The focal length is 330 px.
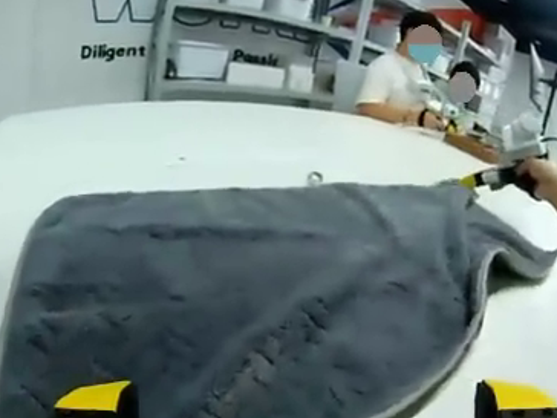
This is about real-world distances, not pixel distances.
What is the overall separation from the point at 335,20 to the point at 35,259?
3.290 meters

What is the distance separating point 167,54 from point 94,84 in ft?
2.076

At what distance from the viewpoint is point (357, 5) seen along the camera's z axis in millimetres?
2754

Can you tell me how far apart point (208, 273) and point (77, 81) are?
2.581 metres

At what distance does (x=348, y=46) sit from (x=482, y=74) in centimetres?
243.4

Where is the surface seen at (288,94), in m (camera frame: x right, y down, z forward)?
(0.069, -0.944, 2.550)

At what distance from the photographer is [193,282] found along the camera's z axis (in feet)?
0.770

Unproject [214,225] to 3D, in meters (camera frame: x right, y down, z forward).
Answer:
(-0.062, 0.016, 0.312)

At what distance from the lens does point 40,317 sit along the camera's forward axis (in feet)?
0.553

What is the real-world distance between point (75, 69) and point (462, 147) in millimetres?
2621

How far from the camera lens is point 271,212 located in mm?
360

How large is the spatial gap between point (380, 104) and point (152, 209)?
133.6cm

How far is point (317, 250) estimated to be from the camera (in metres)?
0.305

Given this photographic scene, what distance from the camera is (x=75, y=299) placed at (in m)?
0.191

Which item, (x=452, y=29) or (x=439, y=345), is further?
(x=452, y=29)

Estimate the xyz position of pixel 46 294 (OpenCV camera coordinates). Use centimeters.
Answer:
(-17.2, 5.6, 18.7)

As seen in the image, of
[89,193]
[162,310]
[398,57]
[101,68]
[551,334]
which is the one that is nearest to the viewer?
[162,310]

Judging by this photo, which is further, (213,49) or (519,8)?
(519,8)

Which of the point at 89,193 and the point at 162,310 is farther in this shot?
the point at 89,193

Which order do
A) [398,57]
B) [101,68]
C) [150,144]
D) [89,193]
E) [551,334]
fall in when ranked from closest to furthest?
1. [551,334]
2. [89,193]
3. [150,144]
4. [398,57]
5. [101,68]

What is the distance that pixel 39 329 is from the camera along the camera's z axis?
16.0 centimetres

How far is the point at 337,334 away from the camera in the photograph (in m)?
0.210

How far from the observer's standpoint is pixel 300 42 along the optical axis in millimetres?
2852
